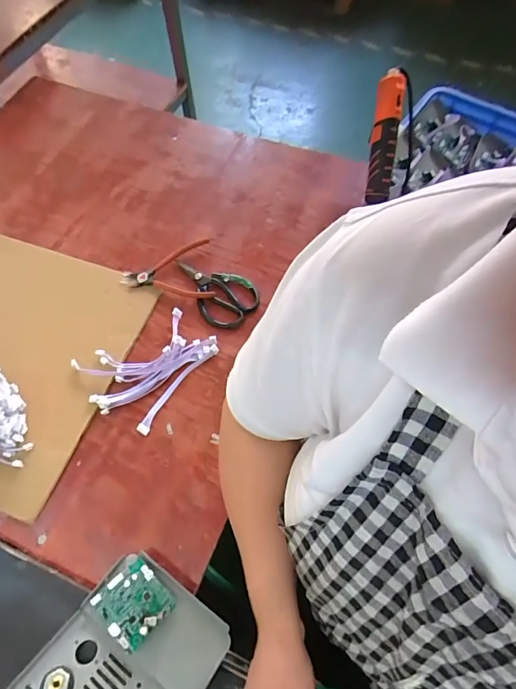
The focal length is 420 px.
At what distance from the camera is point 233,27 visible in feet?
7.150

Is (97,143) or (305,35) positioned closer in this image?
(97,143)

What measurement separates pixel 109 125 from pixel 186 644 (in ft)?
2.990

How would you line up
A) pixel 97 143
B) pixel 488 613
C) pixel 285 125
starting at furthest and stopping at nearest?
pixel 285 125 → pixel 97 143 → pixel 488 613

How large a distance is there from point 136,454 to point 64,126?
698 millimetres

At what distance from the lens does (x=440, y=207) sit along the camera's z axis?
0.201 metres

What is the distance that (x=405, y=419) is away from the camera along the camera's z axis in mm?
206

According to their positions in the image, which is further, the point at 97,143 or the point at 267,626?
the point at 97,143

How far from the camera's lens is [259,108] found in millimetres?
2015

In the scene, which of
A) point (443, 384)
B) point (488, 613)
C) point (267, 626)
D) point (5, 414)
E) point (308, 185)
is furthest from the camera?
point (308, 185)

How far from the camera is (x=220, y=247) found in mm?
729

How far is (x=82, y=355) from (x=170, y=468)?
0.228m

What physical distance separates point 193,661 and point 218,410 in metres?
0.287

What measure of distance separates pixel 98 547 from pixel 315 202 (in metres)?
0.637

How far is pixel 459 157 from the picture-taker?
107.5 cm

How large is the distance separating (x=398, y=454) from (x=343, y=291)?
0.291 ft

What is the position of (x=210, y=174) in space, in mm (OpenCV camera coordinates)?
(-91, -323, 796)

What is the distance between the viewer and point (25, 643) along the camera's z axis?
18.24 inches

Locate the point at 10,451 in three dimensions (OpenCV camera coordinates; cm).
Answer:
(-33.3, 14.5, 56.3)

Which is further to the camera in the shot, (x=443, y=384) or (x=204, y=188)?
(x=204, y=188)

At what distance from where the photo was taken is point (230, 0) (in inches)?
88.56

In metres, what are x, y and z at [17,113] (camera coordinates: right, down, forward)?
(-0.499, -0.479, 0.868)

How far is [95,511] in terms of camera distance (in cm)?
54.9
